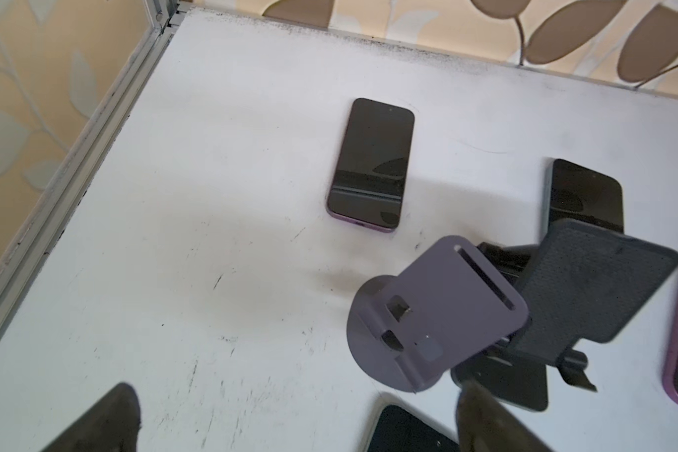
What lateral offset do the fingertips have to make up to be aligned with the purple-edged phone?
A) left 7.2 centimetres
B) right 7.2 centimetres
Answer: B
How far sideways must you move the gripper to be aligned with the empty purple round-based stand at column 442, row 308?
A) left 8.6 centimetres
B) right 8.6 centimetres
Answer: B
how far ahead along the gripper direction is the purple-edged phone
A) 50.1 centimetres
B) 25.9 centimetres
Answer: B
What advance is still needed to bring the fingertips level with the empty purple round-based stand?
A) 16.4 centimetres
B) 9.0 centimetres
Answer: B
